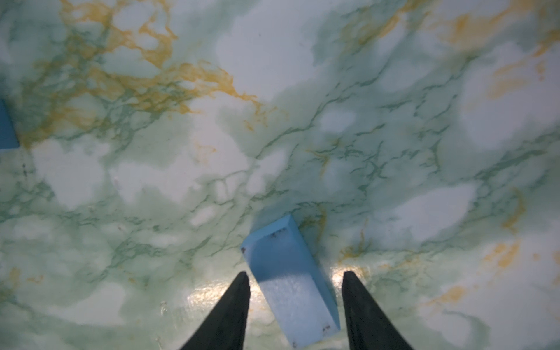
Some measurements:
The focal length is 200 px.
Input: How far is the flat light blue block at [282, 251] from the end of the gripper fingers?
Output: 1.6 centimeters
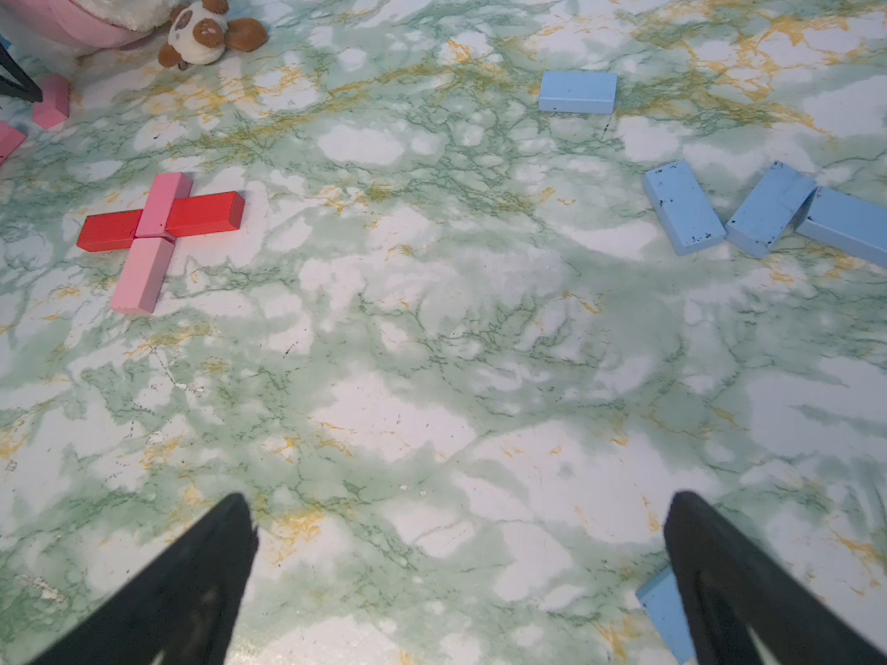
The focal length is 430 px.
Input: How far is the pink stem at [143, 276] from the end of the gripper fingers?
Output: 36.3 centimeters
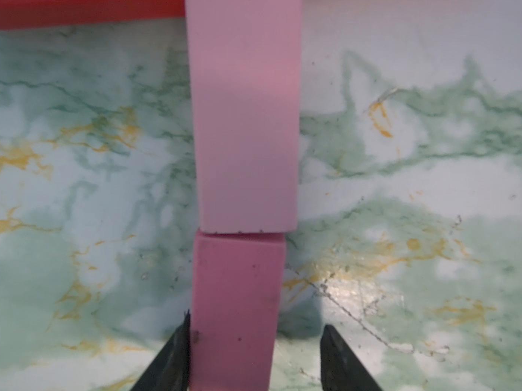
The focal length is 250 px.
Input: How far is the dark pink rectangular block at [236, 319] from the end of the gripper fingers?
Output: 2.2 centimeters
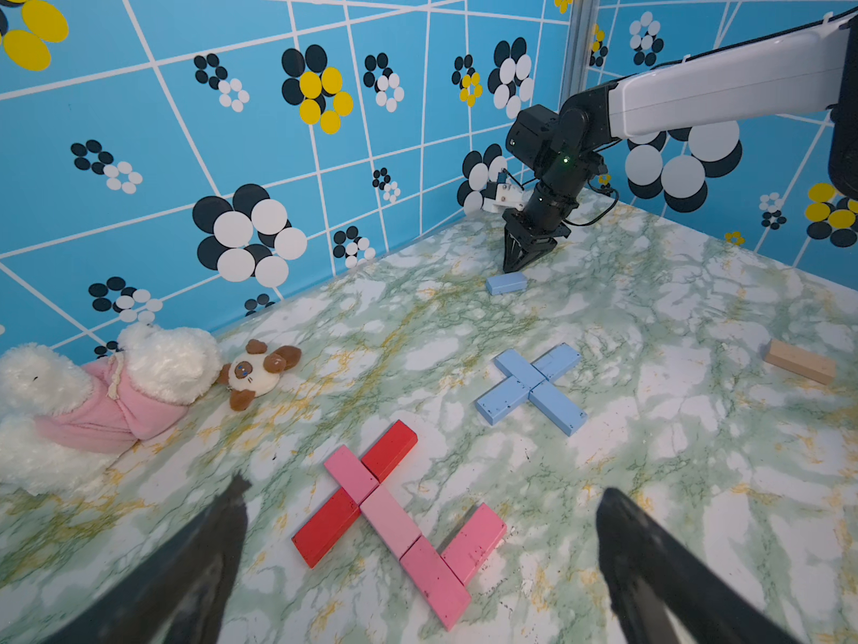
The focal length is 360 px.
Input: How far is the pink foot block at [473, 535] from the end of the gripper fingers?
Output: 28.6 centimeters
